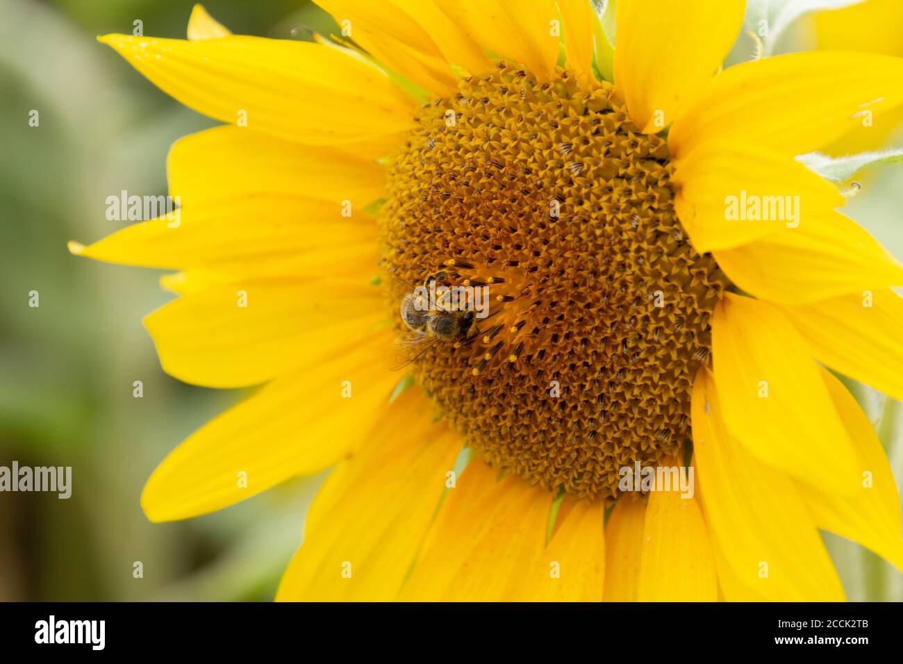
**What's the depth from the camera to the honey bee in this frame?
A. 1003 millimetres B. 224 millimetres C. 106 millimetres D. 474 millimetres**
B

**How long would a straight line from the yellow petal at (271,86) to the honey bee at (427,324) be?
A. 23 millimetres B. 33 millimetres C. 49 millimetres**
C

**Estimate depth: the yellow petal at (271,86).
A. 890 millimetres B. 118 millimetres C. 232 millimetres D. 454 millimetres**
C

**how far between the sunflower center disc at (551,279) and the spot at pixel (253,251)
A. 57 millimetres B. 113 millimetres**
A

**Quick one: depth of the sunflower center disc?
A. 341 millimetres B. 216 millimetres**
B

